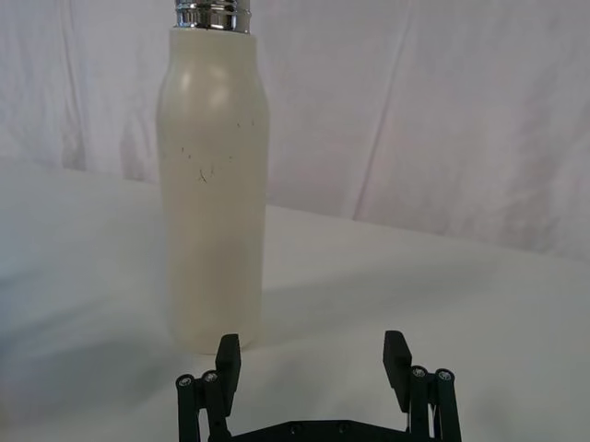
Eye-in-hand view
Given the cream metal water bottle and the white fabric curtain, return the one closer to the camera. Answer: the cream metal water bottle
